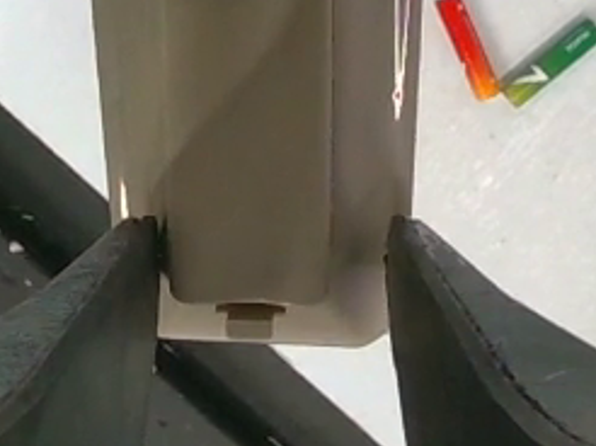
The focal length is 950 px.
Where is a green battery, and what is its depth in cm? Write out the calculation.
Location: (582, 35)
Edges: (506, 97), (595, 26)
Span in pixels = sqrt((595 - 506)^2 + (97 - 26)^2) = 114 px
Real span ≈ 4.3 cm
Distance from the camera = focal length * real span / span in pixels = 950 * 4.3 / 114 = 35.8 cm
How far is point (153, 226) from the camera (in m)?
0.139
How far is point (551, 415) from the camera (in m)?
0.072
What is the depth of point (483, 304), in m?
0.103
